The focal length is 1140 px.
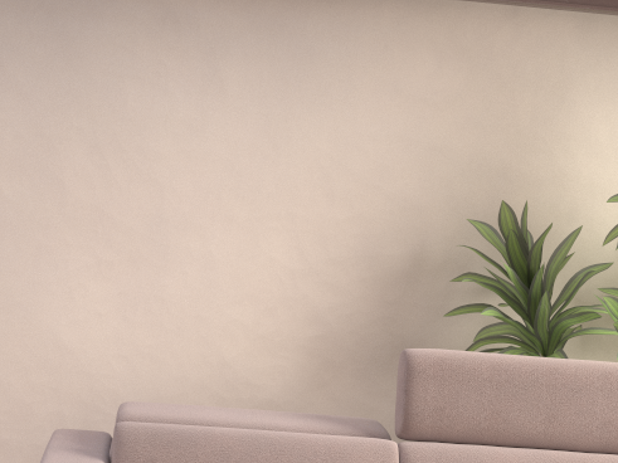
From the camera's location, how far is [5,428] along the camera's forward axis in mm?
4021

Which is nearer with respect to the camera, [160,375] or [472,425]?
[472,425]

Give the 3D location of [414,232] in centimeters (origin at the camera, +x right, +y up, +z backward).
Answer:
(37, -1, -417)

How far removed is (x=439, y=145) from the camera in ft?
13.6

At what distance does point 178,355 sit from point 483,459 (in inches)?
52.0

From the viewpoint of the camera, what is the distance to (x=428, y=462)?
318cm

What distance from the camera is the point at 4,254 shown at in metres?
3.99

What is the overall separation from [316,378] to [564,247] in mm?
971

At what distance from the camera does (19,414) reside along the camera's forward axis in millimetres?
4026

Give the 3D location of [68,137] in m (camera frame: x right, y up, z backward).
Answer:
(-0.83, 0.32, -4.00)

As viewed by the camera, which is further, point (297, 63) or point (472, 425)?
point (297, 63)

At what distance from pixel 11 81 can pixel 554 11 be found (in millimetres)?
1869

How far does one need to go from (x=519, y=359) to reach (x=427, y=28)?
1339 millimetres

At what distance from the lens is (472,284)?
4.20 meters

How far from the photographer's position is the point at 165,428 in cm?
312

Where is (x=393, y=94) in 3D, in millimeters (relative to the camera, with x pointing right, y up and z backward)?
(286, 457, -4133)

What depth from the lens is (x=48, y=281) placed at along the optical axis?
4.01 m

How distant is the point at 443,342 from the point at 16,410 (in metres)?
1.57

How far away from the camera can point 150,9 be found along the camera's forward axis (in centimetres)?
401

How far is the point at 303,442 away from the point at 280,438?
0.22ft
